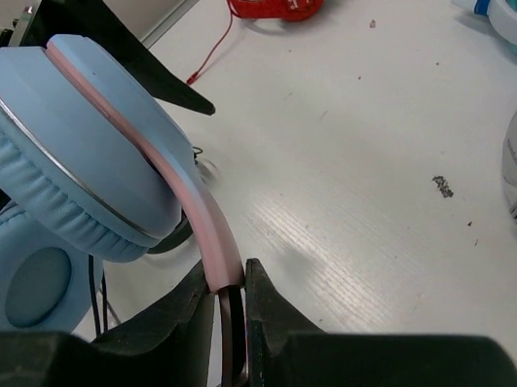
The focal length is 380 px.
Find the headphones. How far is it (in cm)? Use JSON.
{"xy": [289, 3], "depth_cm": 52.9}
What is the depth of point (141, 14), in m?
0.731
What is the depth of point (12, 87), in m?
0.105
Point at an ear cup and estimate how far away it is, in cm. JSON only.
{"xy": [25, 282], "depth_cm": 18.4}
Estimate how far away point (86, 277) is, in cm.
20.8
